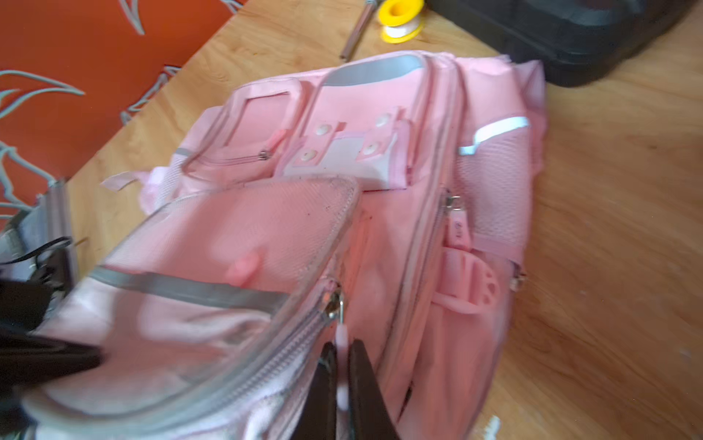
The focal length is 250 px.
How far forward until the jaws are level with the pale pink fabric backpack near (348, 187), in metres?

0.070m

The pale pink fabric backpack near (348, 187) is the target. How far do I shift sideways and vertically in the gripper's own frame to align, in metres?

right by 0.004m and up by 0.036m

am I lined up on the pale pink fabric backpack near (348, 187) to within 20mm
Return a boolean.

false

